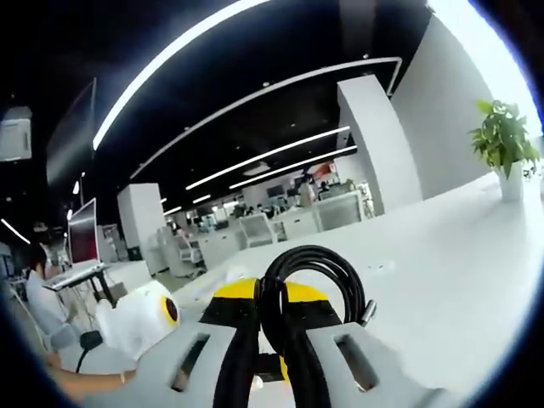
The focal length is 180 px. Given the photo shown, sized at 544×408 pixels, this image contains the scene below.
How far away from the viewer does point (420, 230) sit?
0.45 metres

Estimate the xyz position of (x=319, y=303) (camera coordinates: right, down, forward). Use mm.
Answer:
(25, 52, 80)

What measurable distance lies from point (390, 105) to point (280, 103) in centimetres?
195.5

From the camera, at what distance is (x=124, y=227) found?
3.56 meters

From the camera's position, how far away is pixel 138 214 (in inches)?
136.88

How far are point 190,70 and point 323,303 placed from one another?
2.65 m

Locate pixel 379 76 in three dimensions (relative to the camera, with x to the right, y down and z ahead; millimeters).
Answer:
(1927, -2251, 2147)

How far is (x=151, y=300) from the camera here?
110 mm

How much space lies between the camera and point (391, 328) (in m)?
0.17

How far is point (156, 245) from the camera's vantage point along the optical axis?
3612mm

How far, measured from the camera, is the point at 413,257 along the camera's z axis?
325 millimetres

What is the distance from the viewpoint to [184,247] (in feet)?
10.20

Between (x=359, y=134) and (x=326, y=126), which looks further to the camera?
(x=326, y=126)

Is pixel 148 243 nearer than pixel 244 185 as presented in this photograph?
Yes

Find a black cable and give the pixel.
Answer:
[310, 281]

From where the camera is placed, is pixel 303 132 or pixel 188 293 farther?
pixel 303 132

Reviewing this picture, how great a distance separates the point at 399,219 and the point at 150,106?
3.18 metres

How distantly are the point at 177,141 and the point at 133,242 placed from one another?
273.5cm
